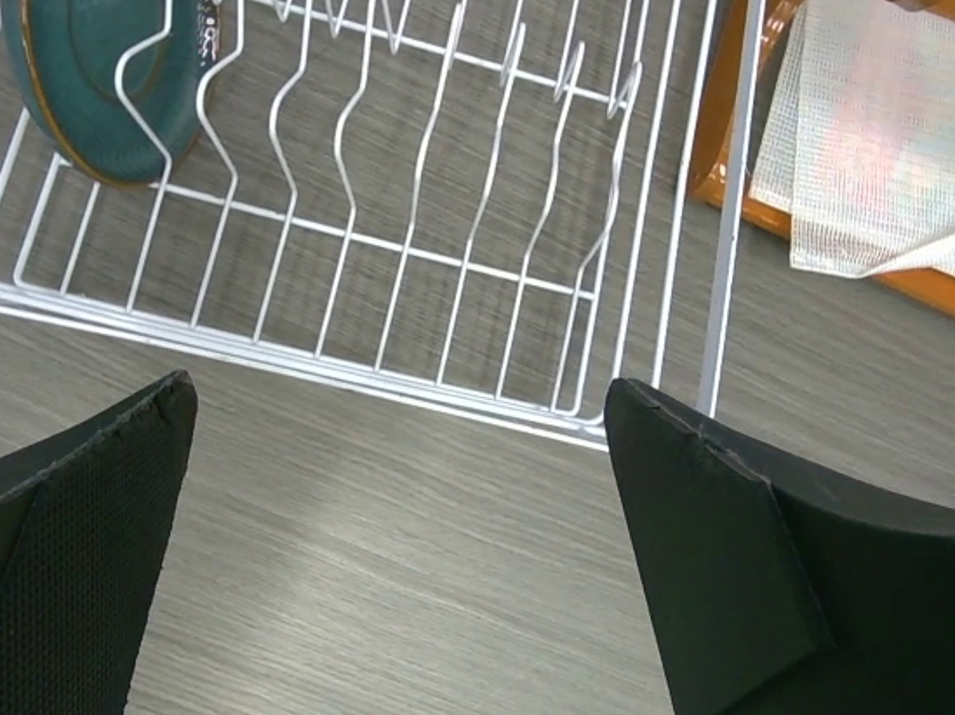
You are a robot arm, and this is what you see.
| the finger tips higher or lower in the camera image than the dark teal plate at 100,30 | lower |
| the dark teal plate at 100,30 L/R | left |
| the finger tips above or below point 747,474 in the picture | above |
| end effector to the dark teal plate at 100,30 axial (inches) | 7.1 |
